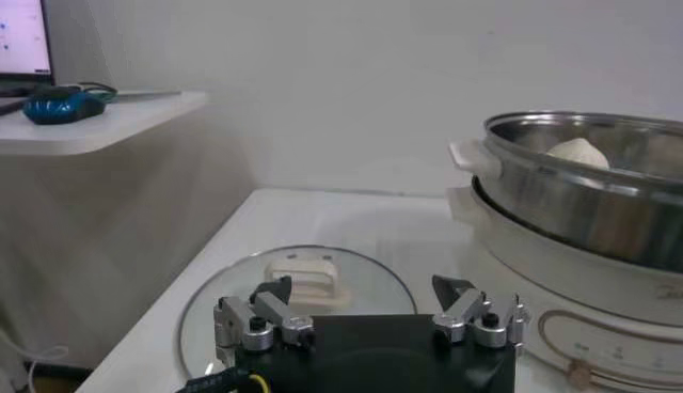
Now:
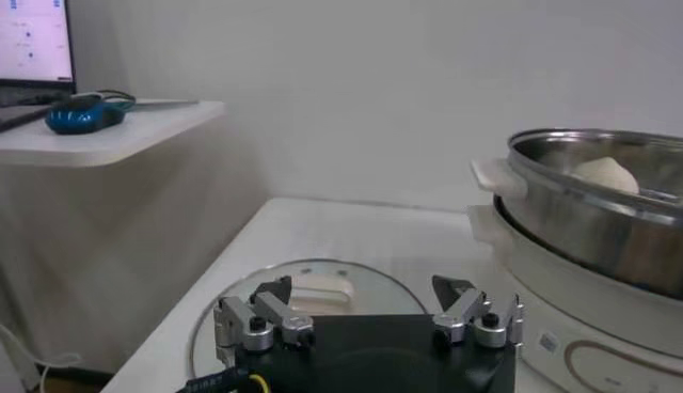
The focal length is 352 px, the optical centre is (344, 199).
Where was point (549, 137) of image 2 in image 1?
[523, 120]
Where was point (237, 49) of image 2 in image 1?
[218, 39]
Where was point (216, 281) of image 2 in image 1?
[202, 269]
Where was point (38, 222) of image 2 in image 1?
[20, 219]
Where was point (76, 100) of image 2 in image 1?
[54, 91]
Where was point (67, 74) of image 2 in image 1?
[45, 66]
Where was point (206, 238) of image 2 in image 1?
[193, 230]
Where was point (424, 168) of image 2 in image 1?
[407, 155]
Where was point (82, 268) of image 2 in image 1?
[68, 264]
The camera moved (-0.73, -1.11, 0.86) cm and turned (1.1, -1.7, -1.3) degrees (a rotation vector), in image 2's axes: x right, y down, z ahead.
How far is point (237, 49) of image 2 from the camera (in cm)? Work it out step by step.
Same point in image 1: (218, 39)
Lens distortion: small
Without the rotation = (218, 39) rotated by (-1.1, 1.7, 1.3) degrees = (234, 46)
Shift in x = 234 - 237 = -3 px, too small to triangulate
Estimated depth ≈ 67.3 cm
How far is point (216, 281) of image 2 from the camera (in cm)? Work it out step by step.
Same point in image 1: (202, 269)
Lens distortion: small
Without the rotation = (202, 269) rotated by (-1.1, 1.7, 1.3) degrees = (212, 272)
Shift in y = 272 - 281 = -9 px, too small to triangulate
Estimated depth ≈ 50.5 cm
